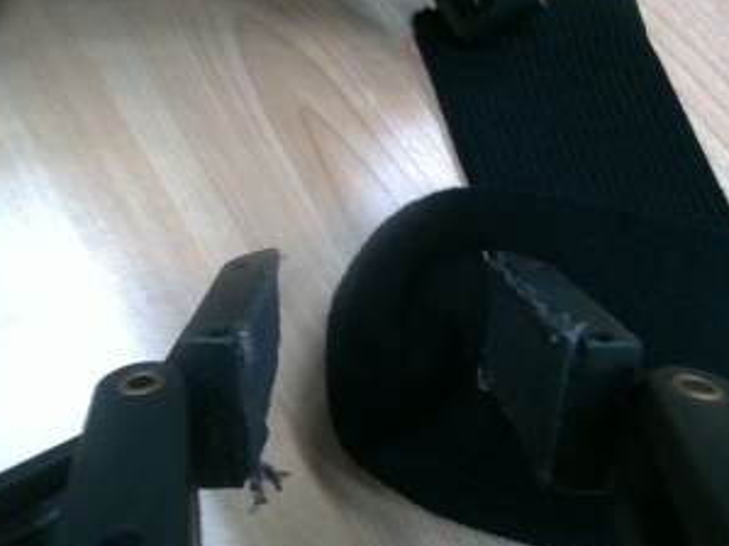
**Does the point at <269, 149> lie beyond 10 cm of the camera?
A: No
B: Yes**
B

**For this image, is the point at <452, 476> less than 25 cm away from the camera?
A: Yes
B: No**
A

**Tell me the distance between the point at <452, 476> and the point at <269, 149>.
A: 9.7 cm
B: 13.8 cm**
A

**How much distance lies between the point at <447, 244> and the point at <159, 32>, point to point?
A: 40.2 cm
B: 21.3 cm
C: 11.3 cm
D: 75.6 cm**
C

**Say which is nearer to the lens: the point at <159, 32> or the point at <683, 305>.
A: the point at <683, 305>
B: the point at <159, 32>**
A

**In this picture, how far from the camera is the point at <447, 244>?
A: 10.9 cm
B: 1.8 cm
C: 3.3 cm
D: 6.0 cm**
A

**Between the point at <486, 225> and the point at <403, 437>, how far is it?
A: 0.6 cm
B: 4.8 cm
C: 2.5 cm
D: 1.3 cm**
B

